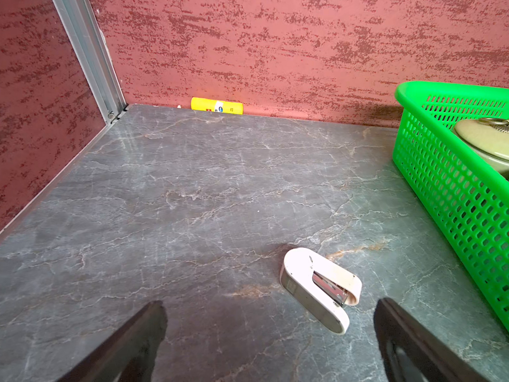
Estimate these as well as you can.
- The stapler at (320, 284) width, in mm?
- Maybe 56 mm.
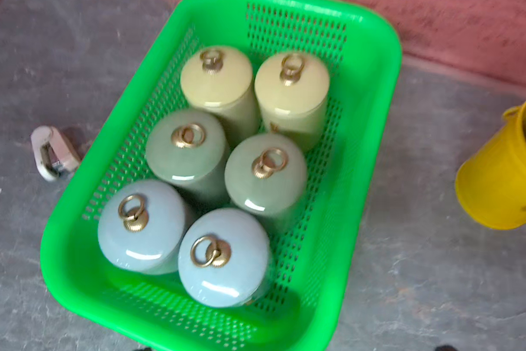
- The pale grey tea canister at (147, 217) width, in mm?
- Maybe 78 mm.
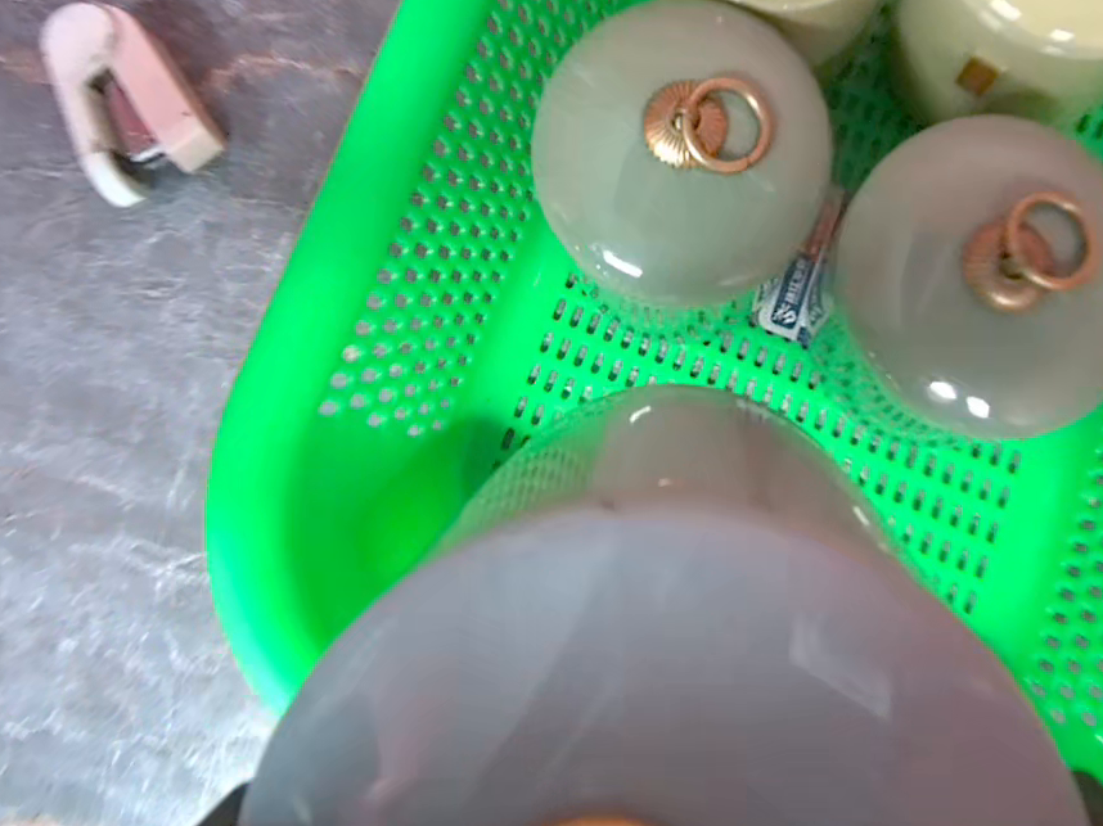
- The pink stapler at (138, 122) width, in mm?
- Maybe 42 mm.
